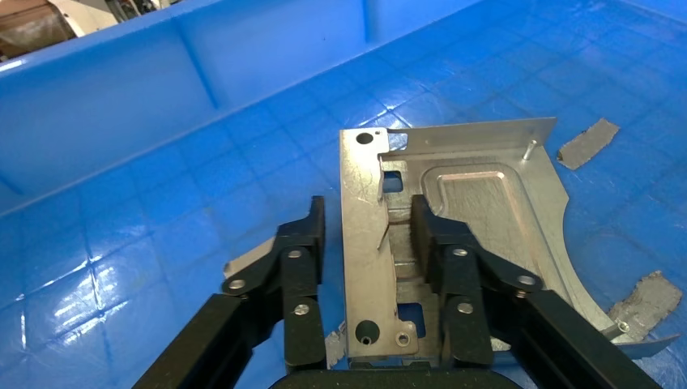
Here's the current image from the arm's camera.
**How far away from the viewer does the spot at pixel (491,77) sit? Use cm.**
I'd estimate 23.2 centimetres.

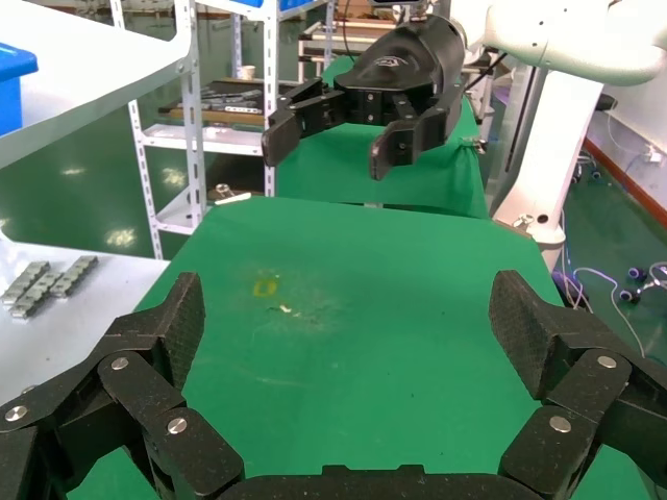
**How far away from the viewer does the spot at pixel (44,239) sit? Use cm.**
I'd estimate 247.4 centimetres.

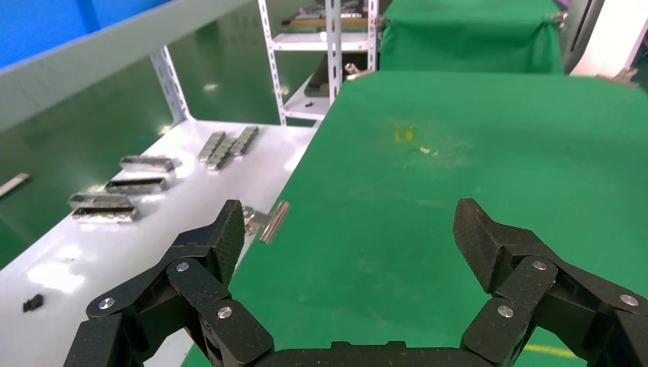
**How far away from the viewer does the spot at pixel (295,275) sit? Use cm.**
I'd estimate 40.3 centimetres.

